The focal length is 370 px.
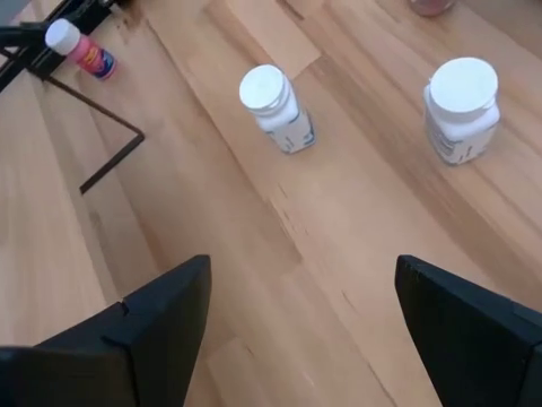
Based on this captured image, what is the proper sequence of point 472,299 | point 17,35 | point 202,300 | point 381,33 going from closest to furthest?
point 472,299 → point 202,300 → point 381,33 → point 17,35

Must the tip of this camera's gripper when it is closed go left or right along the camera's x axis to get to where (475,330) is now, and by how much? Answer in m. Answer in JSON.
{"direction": "right", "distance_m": 0.029}

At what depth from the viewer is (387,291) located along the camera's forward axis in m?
0.297

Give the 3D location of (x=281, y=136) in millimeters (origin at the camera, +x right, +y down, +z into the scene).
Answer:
(10, -60, 326)

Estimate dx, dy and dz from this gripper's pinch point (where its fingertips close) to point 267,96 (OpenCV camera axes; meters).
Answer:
(-0.014, -0.103, 0.179)

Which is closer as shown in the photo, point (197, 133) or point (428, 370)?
point (428, 370)

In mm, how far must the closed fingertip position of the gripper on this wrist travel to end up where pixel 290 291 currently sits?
228

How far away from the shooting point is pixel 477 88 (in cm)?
22.7

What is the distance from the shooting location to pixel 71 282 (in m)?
0.236

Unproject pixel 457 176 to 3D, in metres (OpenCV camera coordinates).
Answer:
(0.153, -0.022, 0.297)

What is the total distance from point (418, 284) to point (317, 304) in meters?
0.235

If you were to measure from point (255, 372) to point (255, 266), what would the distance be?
3.71 inches

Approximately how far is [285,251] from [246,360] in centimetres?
10.4

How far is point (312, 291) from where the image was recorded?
1.053 ft

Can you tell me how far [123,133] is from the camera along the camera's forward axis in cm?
46.4

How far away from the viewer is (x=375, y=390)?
0.283 m

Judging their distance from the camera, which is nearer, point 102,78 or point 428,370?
point 428,370

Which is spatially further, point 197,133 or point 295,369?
point 197,133

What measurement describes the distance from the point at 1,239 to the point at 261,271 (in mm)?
211

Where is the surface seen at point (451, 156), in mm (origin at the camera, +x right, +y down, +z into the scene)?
(140, -36, 281)

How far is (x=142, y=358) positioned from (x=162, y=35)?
0.500 metres

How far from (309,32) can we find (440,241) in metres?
0.253

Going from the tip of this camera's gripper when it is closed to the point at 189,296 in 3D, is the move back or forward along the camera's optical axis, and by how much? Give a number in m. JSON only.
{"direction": "back", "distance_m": 0.025}

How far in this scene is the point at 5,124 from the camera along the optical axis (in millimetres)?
312

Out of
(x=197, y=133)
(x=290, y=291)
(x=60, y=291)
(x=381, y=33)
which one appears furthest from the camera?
(x=197, y=133)

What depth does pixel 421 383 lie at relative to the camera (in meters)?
0.271

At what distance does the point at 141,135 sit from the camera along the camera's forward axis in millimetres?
448
